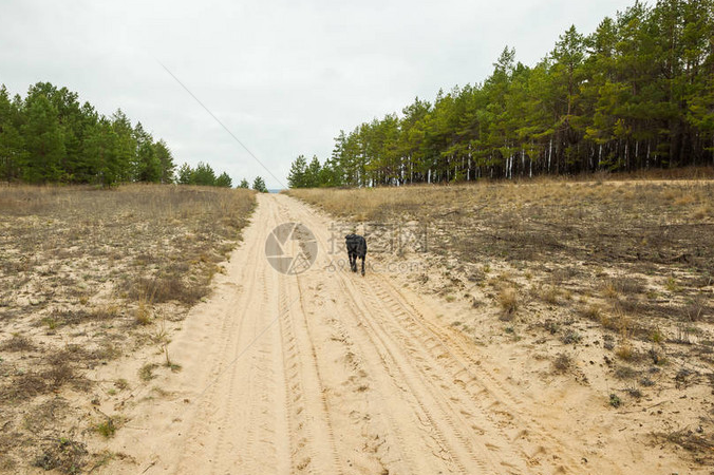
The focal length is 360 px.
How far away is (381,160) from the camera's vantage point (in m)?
63.2

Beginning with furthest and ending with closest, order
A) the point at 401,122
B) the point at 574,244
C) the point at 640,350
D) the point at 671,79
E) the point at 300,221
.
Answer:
the point at 401,122 > the point at 671,79 > the point at 300,221 > the point at 574,244 > the point at 640,350

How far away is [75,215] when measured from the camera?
730 inches

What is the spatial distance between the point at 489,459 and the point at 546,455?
0.68m

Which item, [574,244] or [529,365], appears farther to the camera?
[574,244]

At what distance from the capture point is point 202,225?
57.3 feet

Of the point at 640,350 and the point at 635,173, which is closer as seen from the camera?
the point at 640,350

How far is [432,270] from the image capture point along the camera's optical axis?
10.8m

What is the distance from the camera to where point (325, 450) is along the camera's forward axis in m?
4.11

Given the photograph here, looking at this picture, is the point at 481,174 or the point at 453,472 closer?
the point at 453,472

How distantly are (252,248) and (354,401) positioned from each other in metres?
10.6

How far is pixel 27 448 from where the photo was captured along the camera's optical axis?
354 centimetres

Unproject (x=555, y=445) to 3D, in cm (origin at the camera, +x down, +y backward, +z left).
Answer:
(246, -422, -232)

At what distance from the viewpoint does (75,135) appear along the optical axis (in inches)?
1657

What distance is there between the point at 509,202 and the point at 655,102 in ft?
61.7

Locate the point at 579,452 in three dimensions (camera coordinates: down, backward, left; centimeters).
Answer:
(246, -412, -253)

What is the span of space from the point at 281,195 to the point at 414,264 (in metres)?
40.9

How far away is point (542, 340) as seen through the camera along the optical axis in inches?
249

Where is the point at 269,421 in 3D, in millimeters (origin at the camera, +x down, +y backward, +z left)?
(2389, -4550, 1133)

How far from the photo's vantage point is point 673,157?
3409 cm

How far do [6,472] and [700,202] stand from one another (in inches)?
882

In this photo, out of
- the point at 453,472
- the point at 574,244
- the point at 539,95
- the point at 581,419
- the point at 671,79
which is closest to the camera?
the point at 453,472

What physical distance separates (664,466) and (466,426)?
199cm
